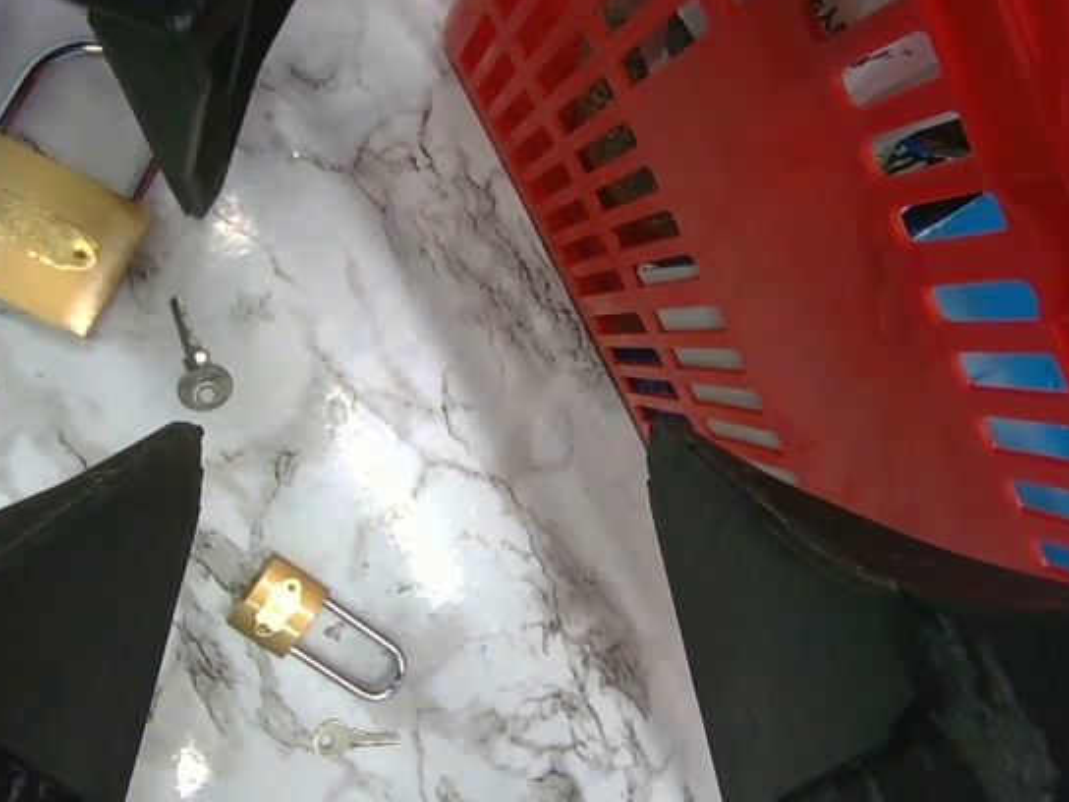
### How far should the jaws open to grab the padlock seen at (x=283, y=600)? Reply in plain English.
Close to 1.0 inches.

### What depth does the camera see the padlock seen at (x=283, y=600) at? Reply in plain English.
I'd estimate 11.2 inches.

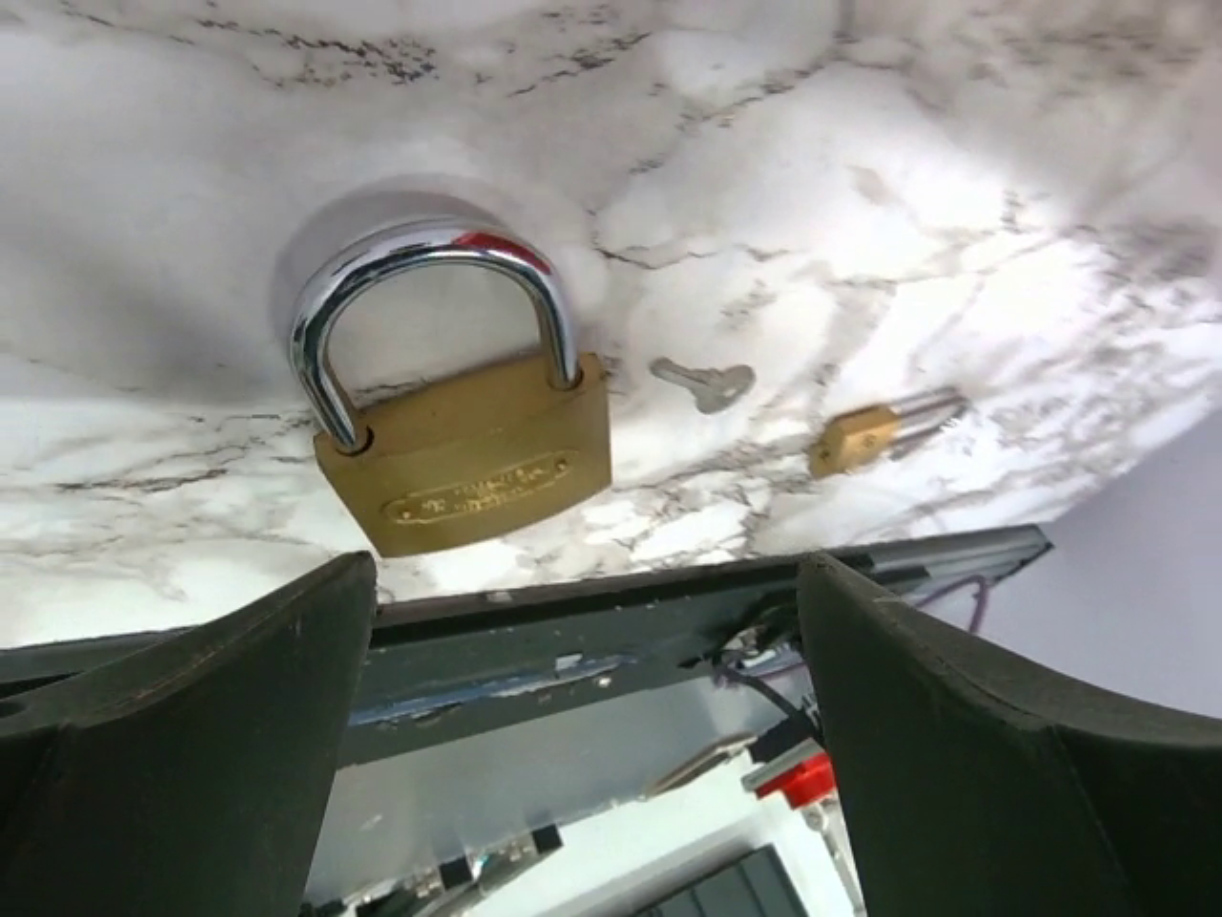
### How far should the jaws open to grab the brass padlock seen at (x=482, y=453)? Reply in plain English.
Close to 2.2 inches.

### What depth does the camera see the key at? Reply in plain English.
I'd estimate 8.9 inches.

